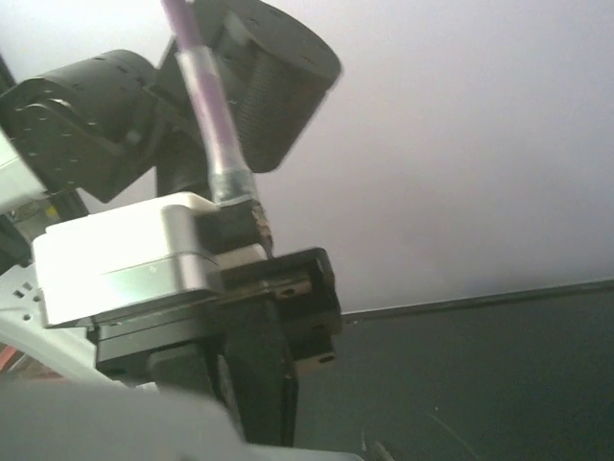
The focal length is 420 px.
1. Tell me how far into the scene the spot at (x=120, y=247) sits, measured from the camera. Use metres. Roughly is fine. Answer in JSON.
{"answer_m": 0.10}
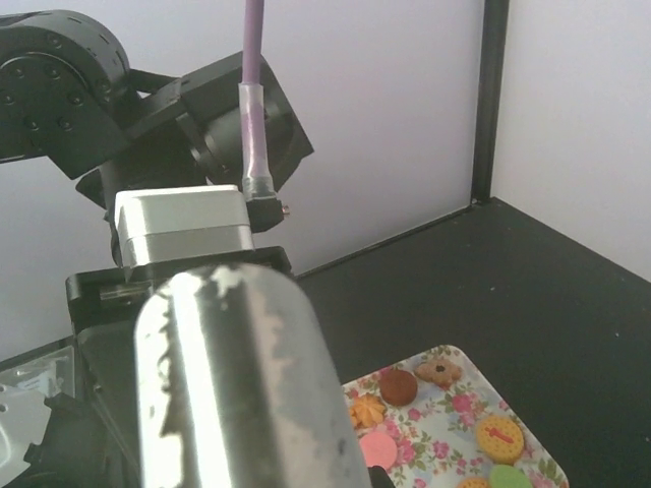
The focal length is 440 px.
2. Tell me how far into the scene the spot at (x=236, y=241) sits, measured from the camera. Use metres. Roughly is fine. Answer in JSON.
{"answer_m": 0.16}
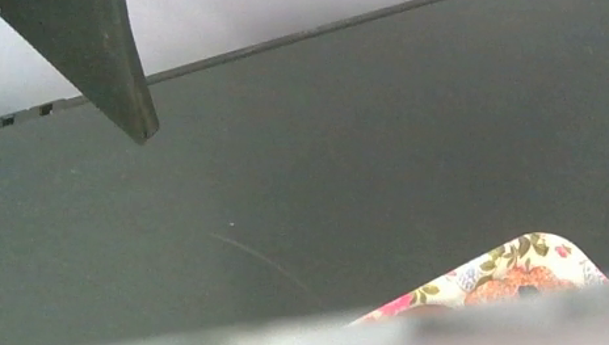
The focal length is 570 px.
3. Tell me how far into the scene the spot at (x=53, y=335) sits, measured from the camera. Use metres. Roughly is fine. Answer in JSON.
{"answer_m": 0.32}
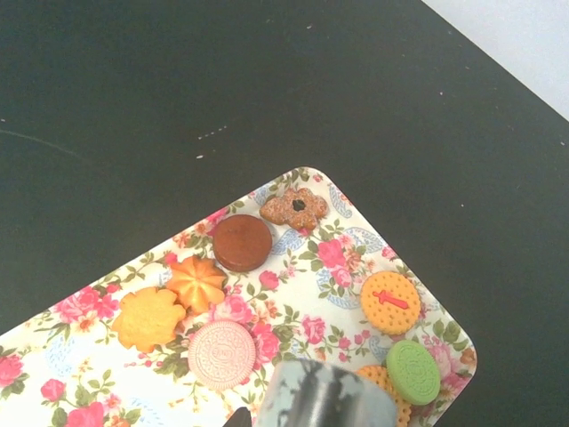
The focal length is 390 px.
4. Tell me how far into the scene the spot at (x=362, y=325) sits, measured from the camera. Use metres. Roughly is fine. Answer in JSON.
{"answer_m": 0.29}
